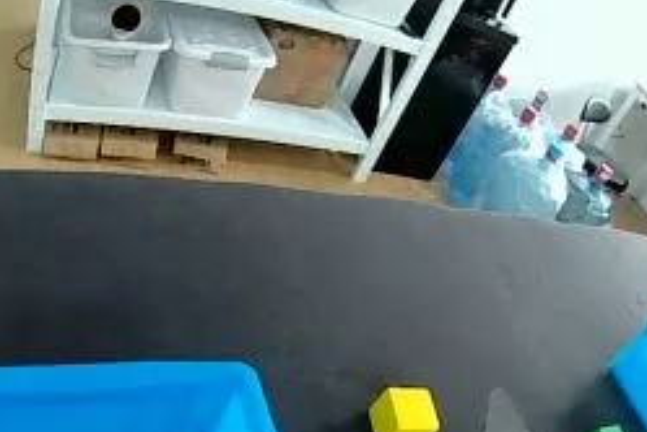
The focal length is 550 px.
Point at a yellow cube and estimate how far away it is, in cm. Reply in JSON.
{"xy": [404, 412], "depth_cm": 32.7}
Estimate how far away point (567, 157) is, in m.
1.796
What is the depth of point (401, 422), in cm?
32.2
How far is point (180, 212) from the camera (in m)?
0.408
